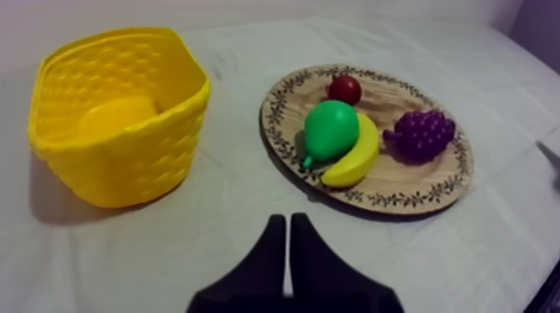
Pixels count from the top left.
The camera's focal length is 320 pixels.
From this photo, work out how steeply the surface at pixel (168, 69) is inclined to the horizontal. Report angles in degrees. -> 75°
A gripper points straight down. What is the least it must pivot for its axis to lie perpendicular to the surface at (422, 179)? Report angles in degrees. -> 10°
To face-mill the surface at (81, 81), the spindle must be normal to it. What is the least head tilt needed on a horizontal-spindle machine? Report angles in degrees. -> 6°
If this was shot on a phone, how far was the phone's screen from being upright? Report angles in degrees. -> 45°
